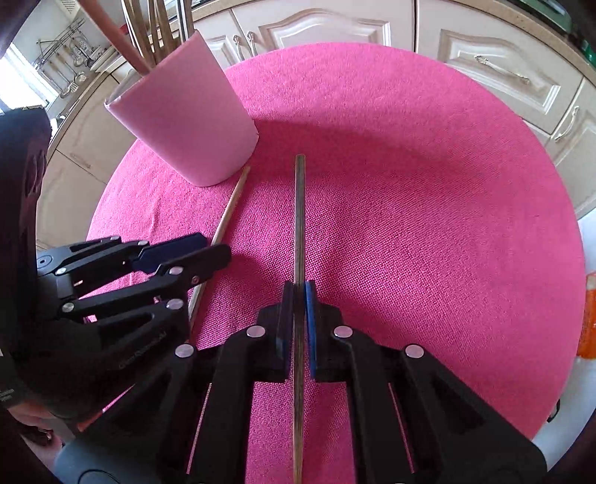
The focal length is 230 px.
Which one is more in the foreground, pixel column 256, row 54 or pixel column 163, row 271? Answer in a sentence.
Between pixel column 256, row 54 and pixel column 163, row 271, the one that comes first in depth is pixel column 163, row 271.
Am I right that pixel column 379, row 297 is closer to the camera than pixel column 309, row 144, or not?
yes
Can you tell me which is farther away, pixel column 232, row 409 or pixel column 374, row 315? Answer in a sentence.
Comparing how far pixel column 232, row 409 and pixel column 374, row 315 are from the camera, the farther is pixel column 374, row 315.
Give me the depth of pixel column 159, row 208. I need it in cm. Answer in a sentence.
The distance from the camera to pixel column 159, row 208 is 18.5 centimeters.
